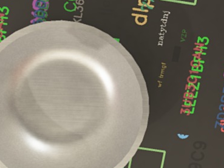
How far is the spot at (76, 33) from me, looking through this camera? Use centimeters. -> 16.9 cm from the camera.
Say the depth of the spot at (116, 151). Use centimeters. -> 18.4 cm.
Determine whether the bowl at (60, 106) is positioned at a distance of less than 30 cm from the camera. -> Yep.
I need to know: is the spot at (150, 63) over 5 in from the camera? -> Yep.
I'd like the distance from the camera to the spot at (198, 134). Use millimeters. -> I'd say 203 mm.
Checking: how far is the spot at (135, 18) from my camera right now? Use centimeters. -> Somewhere near 18.8 cm.
